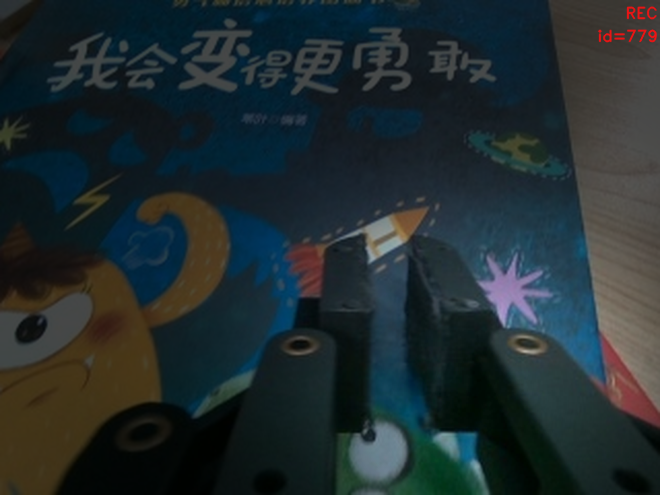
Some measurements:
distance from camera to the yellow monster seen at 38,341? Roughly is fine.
~12 cm
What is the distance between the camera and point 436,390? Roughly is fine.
~7 cm
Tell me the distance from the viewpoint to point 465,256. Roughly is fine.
~12 cm
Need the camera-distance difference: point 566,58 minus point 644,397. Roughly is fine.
~9 cm
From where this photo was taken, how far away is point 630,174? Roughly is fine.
~16 cm
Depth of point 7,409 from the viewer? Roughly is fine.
~11 cm
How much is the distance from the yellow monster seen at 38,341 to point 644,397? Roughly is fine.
~15 cm
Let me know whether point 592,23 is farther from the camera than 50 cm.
no
